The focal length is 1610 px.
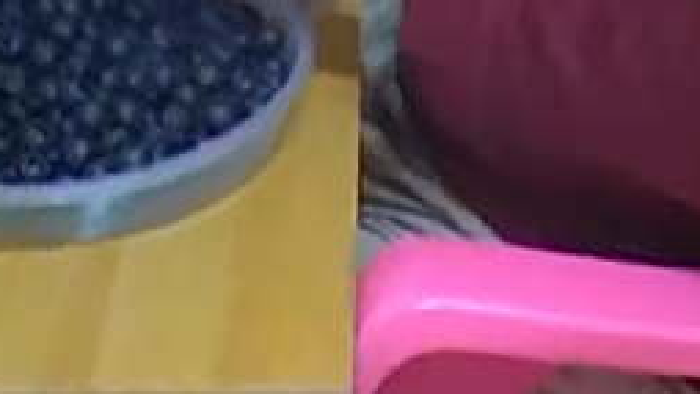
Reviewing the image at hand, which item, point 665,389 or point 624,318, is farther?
point 665,389

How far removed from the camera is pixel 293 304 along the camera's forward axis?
2.060ft

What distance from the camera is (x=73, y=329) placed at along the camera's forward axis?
26.02 inches

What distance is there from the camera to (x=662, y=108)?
673mm

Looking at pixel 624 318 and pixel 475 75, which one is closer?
pixel 624 318

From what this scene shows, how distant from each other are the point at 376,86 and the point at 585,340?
248mm

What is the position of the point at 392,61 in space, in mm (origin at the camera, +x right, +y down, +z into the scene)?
(22, -68, 818)

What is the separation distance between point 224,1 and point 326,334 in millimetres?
208

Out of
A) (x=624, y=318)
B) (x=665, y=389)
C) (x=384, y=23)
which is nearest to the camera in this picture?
(x=624, y=318)

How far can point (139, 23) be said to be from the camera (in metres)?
0.746

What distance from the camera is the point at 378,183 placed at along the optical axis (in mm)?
791

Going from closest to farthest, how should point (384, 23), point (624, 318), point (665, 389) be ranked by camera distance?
point (624, 318)
point (665, 389)
point (384, 23)

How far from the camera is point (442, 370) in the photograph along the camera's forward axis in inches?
27.75

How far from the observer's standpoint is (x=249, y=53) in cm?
73.6

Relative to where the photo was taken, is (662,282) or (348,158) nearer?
(662,282)

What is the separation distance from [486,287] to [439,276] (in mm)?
20

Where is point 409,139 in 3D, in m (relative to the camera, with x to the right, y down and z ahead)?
(0.031, -0.030, 0.831)

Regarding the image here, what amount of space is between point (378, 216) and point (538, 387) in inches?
4.95

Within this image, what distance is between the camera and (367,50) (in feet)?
2.733

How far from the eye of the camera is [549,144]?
75.3 centimetres

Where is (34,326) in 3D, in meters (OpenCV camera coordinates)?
(-0.128, 0.053, 0.658)

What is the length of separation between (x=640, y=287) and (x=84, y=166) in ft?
0.776

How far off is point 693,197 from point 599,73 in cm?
7.8
